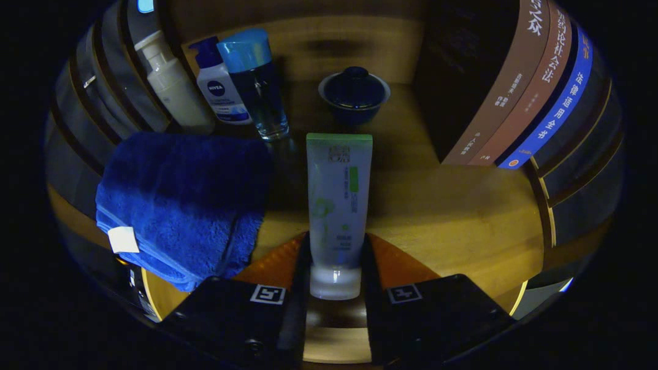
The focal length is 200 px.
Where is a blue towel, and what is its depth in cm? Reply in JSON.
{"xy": [185, 205], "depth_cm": 10.6}
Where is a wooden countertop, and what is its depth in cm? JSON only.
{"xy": [462, 217], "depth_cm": 15.6}
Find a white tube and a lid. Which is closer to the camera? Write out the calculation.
White tube: pixel (337, 205), depth ~ 10.9 cm
Lid: pixel (354, 94), depth ~ 18.0 cm
Depths: 10.9 < 18.0
Closer to the camera: white tube
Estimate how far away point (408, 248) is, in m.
0.145
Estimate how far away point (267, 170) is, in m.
0.177
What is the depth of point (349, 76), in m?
0.179
